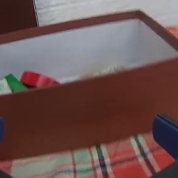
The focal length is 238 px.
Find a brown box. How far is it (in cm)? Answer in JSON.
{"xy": [75, 107], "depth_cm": 23.1}
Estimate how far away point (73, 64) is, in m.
0.403
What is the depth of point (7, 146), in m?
0.247
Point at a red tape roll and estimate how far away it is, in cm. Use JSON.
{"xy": [40, 79], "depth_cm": 30.9}
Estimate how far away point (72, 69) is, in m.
0.407
